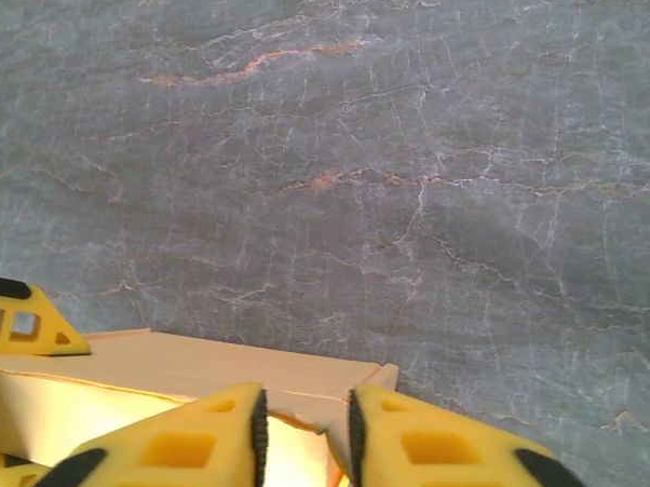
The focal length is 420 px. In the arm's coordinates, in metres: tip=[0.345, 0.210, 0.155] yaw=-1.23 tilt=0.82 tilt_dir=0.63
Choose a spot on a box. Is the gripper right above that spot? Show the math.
Box: at (175, 362)
Going straight down, the gripper lands at: (348, 398)
Gap right in the picture ≈ -0.078 m
Gap up in the picture ≈ 0.013 m
Picture right, in the arm's axes = (cos(yaw), sin(yaw)) = (cos(-1.23), sin(-1.23)) = (0.334, -0.942)
Picture up, in the arm's axes = (-sin(yaw), cos(yaw)) = (0.942, 0.334)
Move = gap right * picture right + gap up * picture up = -0.078 * (0.334, -0.942) + 0.013 * (0.942, 0.334) = (-0.014, 0.078) m
Target = tip + move = (0.345, 0.210) + (-0.014, 0.078) = (0.331, 0.288) m
Distance to move = sqrt((-0.014)^2 + 0.078^2) = 0.079 m
Lined up (within 0.02 m)? 0.079 >= 0.02, so no
